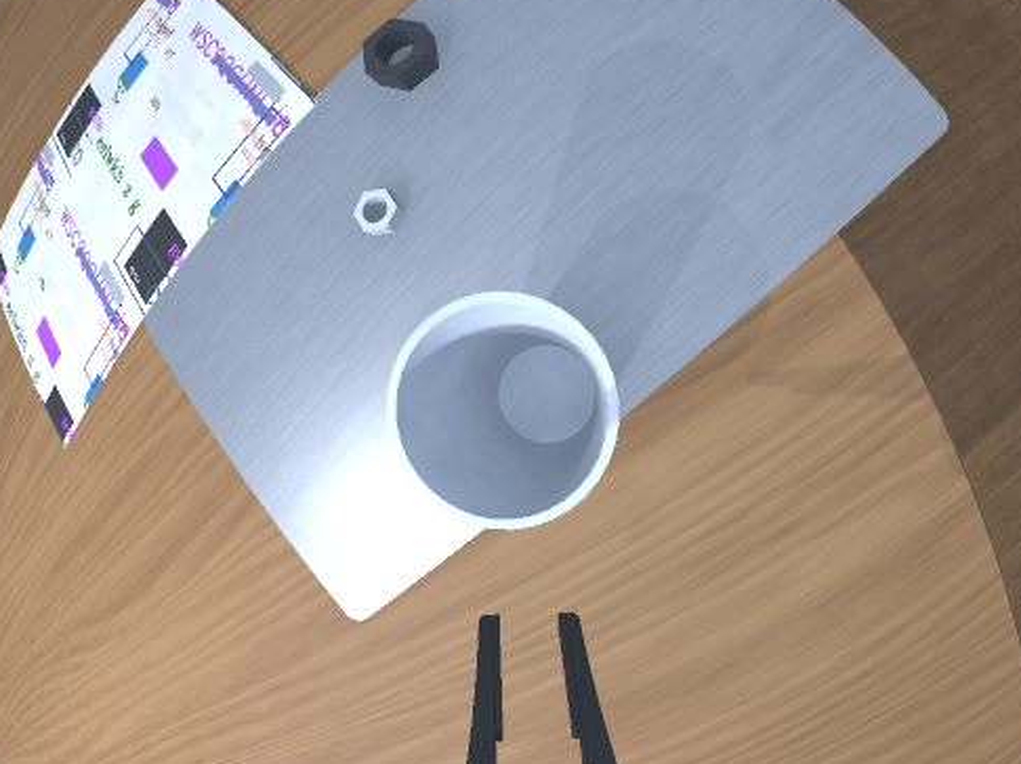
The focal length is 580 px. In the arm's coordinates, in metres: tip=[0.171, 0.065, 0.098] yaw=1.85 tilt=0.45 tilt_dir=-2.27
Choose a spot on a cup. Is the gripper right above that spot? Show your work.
Cup: at (503, 410)
Spot straight below the gripper: (581, 502)
Gap right in the image ≈ -0.034 m
Gap up in the image ≈ 0.042 m
Image right, in the arm's axes = (cos(yaw), sin(yaw)) = (cos(1.85), sin(1.85)) = (-0.276, 0.961)
Image up, in the arm's axes = (-sin(yaw), cos(yaw)) = (-0.961, -0.276)
Move = gap right × image right + gap up × image up = -0.034 × (-0.276, 0.961) + 0.042 × (-0.961, -0.276) = (-0.031, -0.044) m
New position = tip + move = (0.171, 0.065) + (-0.031, -0.044) = (0.140, 0.021) m
Distance to move = √((-0.031)² + (-0.044)²) = 0.054 m
Lined up (within 0.02 m)? 0.054 ≥ 0.02, so no
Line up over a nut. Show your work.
Nut: at (368, 208)
Spot straight below the gripper: (581, 502)
Gap right in the image ≈ -0.097 m
Gap up in the image ≈ 0.137 m
Image right, in the arm's axes = (cos(yaw), sin(yaw)) = (cos(1.85), sin(1.85)) = (-0.276, 0.961)
Image up, in the arm's axes = (-sin(yaw), cos(yaw)) = (-0.961, -0.276)
Move = gap right × image right + gap up × image up = -0.097 × (-0.276, 0.961) + 0.137 × (-0.961, -0.276) = (-0.105, -0.131) m
New position = tip + move = (0.171, 0.065) + (-0.105, -0.131) = (0.066, -0.066) m
Distance to move = √((-0.105)² + (-0.131)²) = 0.168 m
Lined up to begin with (within 0.02 m)? 0.168 ≥ 0.02, so no
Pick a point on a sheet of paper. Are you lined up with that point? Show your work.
Sheet of paper: at (135, 185)
Spot straight below the gripper: (581, 502)
Gap right in the image ≈ -0.271 m
Gap up in the image ≈ 0.187 m
Image right, in the arm's axes = (cos(yaw), sin(yaw)) = (cos(1.85), sin(1.85)) = (-0.276, 0.961)
Image up, in the arm's axes = (-sin(yaw), cos(yaw)) = (-0.961, -0.276)
Move = gap right × image right + gap up × image up = -0.271 × (-0.276, 0.961) + 0.187 × (-0.961, -0.276) = (-0.105, -0.312) m
New position = tip + move = (0.171, 0.065) + (-0.105, -0.312) = (0.066, -0.247) m
Distance to move = √((-0.105)² + (-0.312)²) = 0.329 m
Lined up (within 0.02 m)? 0.329 ≥ 0.02, so no
